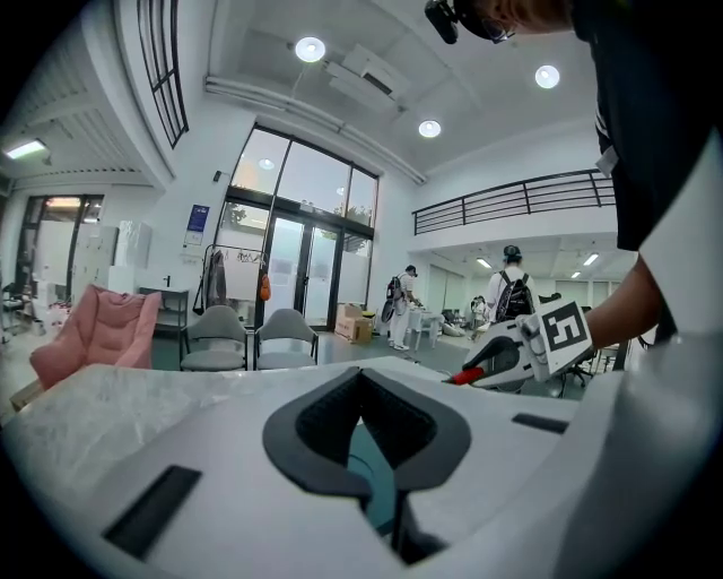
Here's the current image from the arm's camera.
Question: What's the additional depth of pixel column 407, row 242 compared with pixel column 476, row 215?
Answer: Around 4.7 feet

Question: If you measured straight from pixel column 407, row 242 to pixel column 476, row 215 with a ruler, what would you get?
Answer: Around 6.6 feet

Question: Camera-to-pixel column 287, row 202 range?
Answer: Around 10.4 feet

